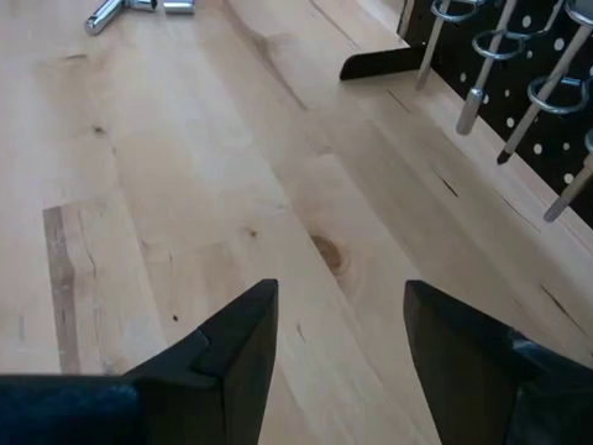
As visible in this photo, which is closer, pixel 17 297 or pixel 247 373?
pixel 247 373

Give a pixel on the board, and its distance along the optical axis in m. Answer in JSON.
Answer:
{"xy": [218, 186], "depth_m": 0.243}

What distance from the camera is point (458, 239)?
0.229 m

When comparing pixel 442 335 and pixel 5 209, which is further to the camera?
pixel 5 209

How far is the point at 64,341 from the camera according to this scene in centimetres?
18.0

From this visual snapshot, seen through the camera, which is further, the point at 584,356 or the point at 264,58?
the point at 264,58

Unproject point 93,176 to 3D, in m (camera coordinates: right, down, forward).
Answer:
(-0.122, -0.028, 0.241)

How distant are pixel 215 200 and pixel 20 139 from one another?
0.448ft

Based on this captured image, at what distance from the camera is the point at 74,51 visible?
12.60 inches

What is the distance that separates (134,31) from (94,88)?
85mm

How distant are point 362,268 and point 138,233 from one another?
0.402ft

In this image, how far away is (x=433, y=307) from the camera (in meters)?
0.087

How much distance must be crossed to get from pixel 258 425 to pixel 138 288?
0.135 meters

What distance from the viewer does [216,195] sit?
23.8 centimetres

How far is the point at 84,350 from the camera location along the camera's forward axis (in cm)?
17.8

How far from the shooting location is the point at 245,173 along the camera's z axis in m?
0.250

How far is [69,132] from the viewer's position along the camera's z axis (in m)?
0.263

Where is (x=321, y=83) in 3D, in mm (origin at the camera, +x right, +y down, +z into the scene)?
(20, -110, 315)
